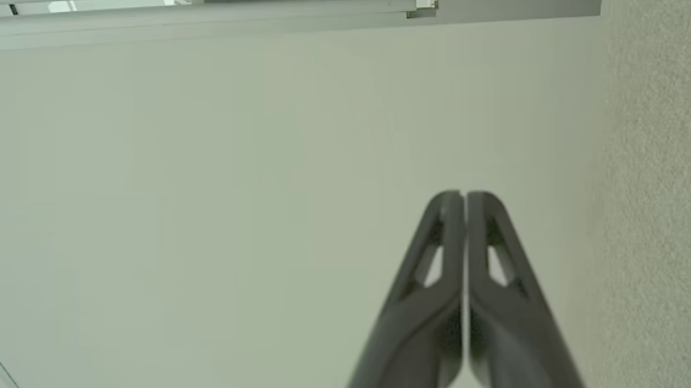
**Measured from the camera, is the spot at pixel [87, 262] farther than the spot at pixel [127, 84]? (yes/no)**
Yes.

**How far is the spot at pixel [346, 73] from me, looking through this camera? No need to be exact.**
76 centimeters.

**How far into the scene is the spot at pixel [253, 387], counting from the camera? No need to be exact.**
114 centimeters.

